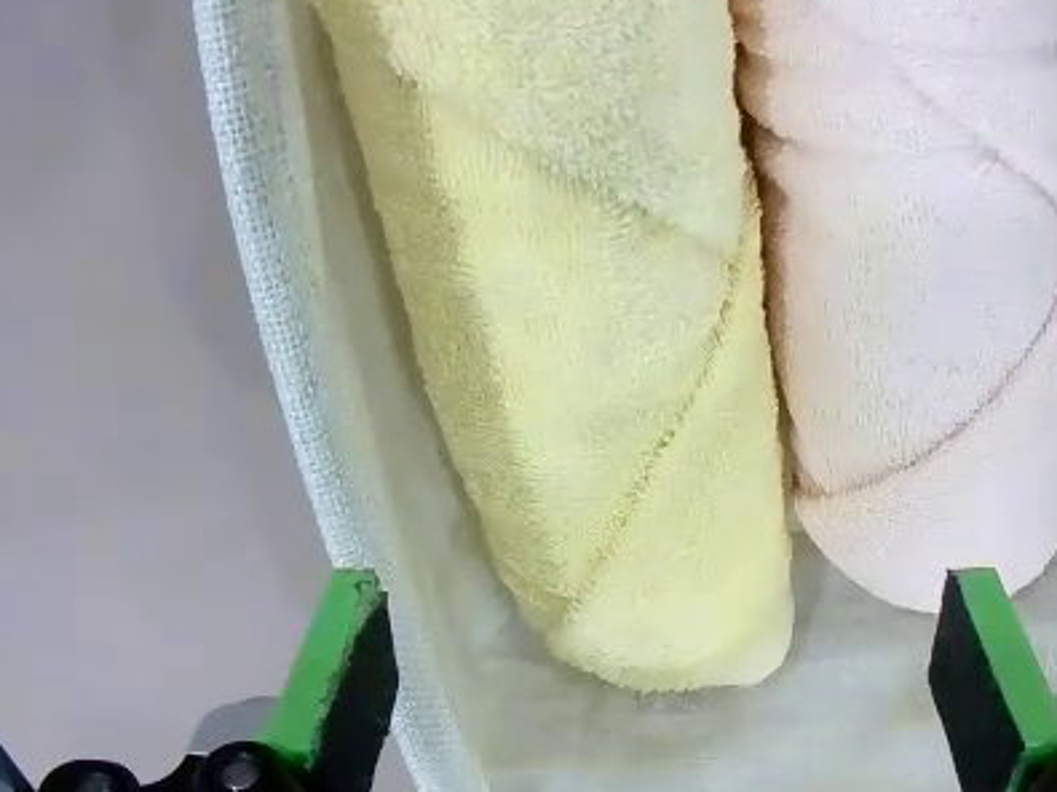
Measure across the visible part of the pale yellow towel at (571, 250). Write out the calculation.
Physical size ≈ 7.4 cm
Endpoints: (391, 274), (757, 226)
Size in pixels = √((757 - 391)² + (274 - 226)²) = 369 px
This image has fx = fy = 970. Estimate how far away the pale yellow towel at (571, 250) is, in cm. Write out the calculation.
Distance from the camera = focal length · physical size / size in pixels = 970 · 7.4 / 369 = 19.5 cm
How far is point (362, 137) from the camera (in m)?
0.16
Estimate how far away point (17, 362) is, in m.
0.28
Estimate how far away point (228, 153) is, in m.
0.13
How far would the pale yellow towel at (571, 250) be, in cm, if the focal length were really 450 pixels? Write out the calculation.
Distance from the camera = focal length · physical size / size in pixels = 450 · 7.4 / 369 = 9.0 cm
